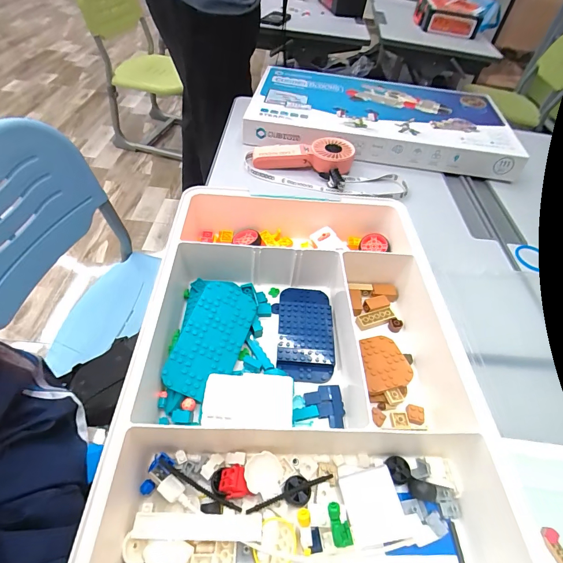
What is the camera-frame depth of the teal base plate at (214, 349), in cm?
36.5
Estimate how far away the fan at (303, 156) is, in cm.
64.4
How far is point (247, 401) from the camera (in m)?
0.312
